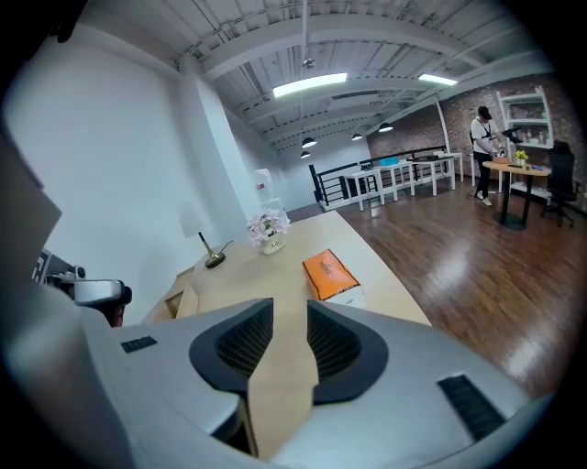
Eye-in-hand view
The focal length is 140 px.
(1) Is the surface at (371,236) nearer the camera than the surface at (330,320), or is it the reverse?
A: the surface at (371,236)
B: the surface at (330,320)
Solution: B: the surface at (330,320)
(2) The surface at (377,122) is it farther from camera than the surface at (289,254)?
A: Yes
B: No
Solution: A: Yes
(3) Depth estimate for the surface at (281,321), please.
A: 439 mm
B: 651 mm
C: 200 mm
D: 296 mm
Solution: D: 296 mm
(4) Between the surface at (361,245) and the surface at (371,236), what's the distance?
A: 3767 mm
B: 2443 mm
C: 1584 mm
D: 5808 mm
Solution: C: 1584 mm
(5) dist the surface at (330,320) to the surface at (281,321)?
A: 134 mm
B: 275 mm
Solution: B: 275 mm
